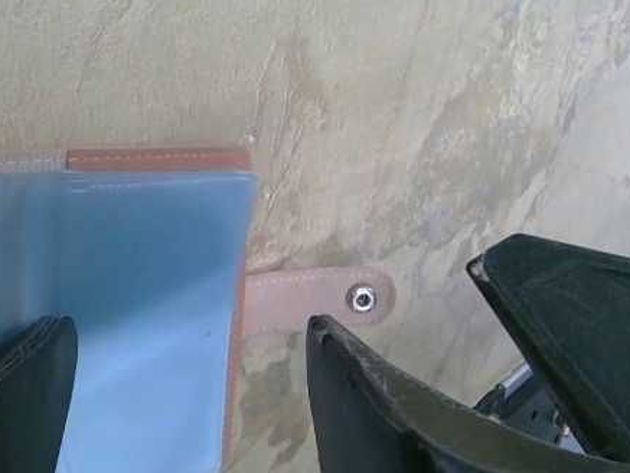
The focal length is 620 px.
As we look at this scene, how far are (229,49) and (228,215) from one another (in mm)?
46

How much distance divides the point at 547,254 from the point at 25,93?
12.8 cm

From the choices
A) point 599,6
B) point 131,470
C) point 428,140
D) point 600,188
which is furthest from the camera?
point 600,188

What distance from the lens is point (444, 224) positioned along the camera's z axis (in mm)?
282

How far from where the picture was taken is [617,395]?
0.487 feet

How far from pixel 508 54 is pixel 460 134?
0.152ft

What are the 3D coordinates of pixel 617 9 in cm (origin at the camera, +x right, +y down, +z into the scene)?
(16.6, -12.6, 36.9)

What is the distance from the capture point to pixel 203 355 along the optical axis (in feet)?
0.601

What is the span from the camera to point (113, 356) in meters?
0.158

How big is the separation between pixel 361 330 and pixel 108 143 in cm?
14.0

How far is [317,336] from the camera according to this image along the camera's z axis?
0.448 ft

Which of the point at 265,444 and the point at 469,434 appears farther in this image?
the point at 265,444

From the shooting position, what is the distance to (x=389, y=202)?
24.6 cm

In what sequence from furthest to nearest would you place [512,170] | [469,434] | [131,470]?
[512,170], [131,470], [469,434]

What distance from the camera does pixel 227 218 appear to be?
0.580 ft

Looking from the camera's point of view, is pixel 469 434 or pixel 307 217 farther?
pixel 307 217

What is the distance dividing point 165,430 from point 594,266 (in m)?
0.123

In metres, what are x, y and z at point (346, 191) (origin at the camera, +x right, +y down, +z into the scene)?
(0.010, -0.016, 0.223)

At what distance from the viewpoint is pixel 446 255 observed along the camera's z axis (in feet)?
0.952

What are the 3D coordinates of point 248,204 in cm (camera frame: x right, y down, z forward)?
(-2.0, -1.0, 18.4)

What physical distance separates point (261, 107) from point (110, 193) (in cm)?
5.7

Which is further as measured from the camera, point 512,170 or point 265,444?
point 512,170

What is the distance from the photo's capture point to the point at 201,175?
16.9 cm
